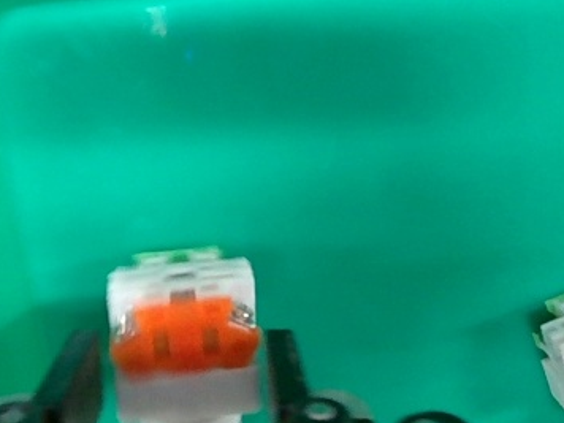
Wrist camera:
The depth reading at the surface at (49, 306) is 17.5cm.
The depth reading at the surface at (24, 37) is 14.8cm.
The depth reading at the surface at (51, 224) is 16.7cm.
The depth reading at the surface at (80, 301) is 17.6cm.
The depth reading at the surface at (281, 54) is 15.8cm.
